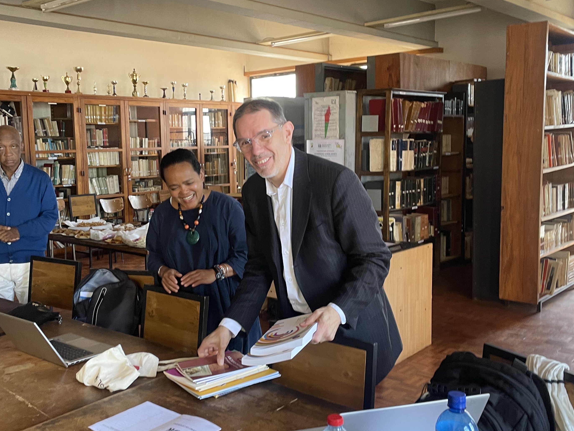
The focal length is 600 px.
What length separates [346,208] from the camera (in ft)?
6.91

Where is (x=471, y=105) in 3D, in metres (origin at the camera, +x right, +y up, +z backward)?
(2.41, 1.45, -8.07)

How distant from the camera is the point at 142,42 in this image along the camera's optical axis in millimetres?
10235

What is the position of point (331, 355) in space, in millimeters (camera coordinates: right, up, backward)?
(156, -491, -2128)

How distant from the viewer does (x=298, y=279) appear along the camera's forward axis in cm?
220

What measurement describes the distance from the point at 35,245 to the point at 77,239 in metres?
1.97

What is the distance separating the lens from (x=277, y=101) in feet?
23.5

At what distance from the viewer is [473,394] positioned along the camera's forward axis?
5.48ft

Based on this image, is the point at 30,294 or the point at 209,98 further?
the point at 209,98

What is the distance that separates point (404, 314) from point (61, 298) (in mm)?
2486

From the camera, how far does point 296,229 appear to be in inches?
85.0

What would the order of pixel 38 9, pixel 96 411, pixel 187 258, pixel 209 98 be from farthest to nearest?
pixel 209 98, pixel 38 9, pixel 187 258, pixel 96 411

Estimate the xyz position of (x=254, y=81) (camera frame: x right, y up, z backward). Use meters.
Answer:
(-0.69, 2.79, -12.46)

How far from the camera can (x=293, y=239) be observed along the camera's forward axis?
2177mm

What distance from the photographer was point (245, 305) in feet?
7.40

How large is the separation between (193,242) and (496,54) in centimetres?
748

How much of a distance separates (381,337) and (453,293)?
182 inches

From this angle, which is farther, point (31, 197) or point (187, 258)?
point (31, 197)

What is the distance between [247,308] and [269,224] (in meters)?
0.33

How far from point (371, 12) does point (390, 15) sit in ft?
1.40

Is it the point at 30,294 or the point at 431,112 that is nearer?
the point at 30,294

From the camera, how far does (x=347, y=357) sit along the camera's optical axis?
2.08 meters

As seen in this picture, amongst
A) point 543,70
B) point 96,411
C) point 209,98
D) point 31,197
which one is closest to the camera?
point 96,411
